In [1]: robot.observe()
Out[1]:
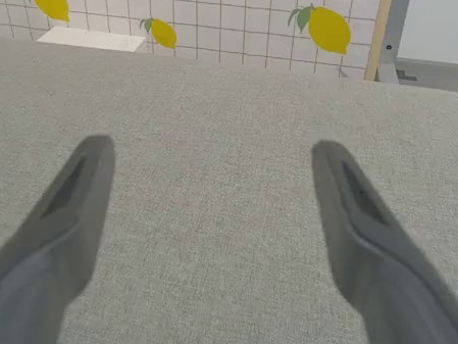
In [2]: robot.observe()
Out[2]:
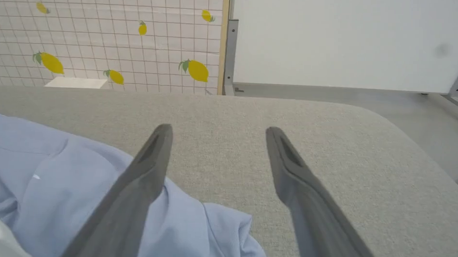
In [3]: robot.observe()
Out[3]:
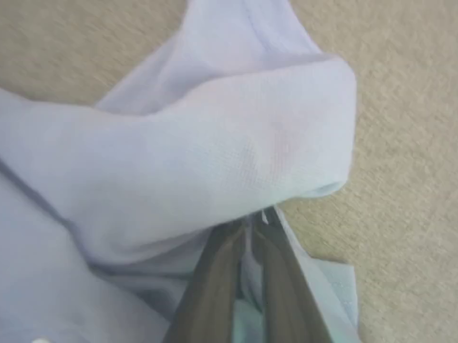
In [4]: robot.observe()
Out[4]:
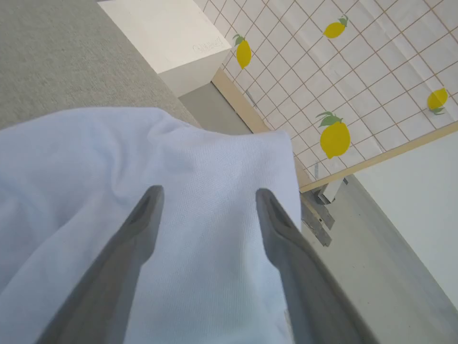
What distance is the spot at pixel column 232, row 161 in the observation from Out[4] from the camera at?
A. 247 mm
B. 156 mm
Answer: B
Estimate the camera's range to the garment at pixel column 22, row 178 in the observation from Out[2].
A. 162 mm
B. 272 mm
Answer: A
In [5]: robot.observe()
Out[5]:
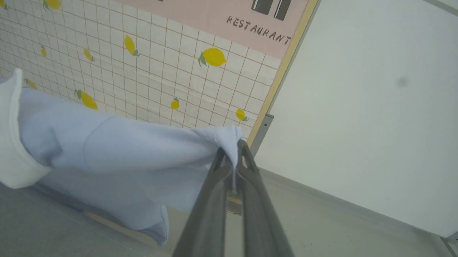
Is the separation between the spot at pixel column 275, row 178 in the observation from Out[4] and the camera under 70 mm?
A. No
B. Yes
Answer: A
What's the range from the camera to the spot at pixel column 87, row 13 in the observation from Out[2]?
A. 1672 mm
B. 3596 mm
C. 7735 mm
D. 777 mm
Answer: D
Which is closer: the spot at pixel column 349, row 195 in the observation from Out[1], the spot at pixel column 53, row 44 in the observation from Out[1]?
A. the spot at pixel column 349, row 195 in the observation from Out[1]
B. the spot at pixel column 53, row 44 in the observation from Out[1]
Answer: A
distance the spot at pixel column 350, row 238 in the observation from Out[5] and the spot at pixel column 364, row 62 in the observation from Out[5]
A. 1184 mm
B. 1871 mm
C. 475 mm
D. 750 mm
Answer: D
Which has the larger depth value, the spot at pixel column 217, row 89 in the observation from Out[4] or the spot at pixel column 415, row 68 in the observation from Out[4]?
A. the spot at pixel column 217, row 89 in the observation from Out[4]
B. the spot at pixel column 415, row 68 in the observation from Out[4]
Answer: A
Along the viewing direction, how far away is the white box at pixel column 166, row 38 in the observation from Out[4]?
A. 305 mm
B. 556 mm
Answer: B
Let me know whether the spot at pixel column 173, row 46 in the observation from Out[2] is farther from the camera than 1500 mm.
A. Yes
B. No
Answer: B
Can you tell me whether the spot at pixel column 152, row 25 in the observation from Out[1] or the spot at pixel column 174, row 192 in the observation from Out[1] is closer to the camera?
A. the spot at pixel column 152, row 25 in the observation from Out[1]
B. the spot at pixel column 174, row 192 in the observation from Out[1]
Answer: B
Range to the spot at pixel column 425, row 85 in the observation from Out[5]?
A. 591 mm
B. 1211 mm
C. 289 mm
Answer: A
